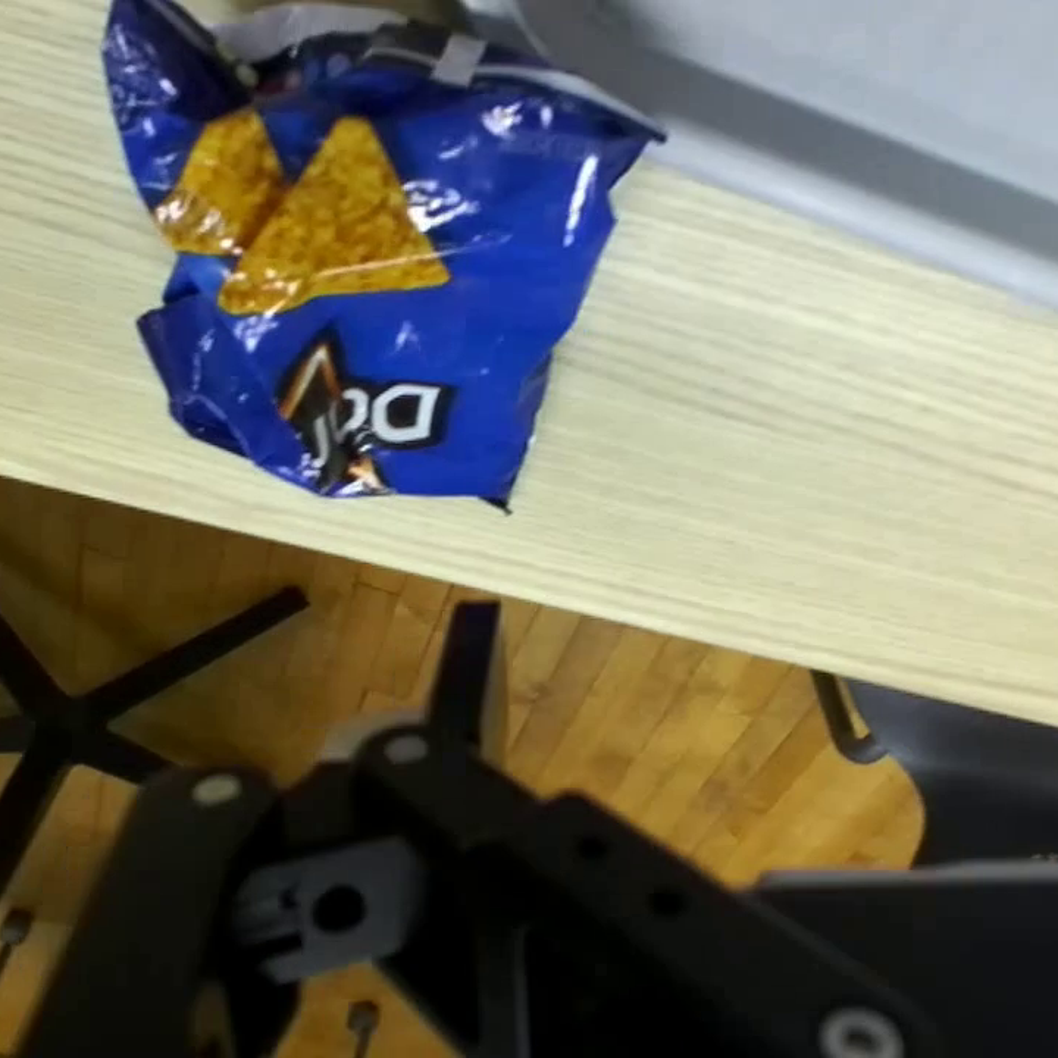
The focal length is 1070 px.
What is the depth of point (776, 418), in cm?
31.7
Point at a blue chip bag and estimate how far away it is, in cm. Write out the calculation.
Location: (378, 166)
Edge pixels: (125, 150), (563, 333)
Apparent span = √((563 − 125)² + (333 − 150)²) = 475 px
Physical span ≈ 10.6 cm
Distance = focal length × physical span / apparent span = 1070 × 10.6 / 475 = 23.9 cm
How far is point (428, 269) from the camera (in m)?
0.236
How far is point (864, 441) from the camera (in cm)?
32.1
